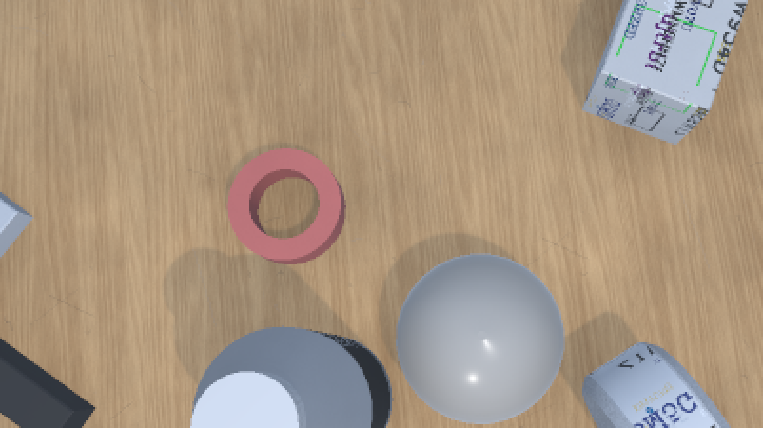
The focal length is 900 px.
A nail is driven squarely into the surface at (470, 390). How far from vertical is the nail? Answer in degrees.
39
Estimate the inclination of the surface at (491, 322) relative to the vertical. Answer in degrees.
80
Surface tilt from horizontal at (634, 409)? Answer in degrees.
38
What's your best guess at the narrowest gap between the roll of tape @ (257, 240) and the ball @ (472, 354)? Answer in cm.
4.8
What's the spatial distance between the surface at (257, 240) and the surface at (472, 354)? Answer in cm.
12.0
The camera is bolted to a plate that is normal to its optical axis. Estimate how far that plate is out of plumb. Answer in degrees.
80
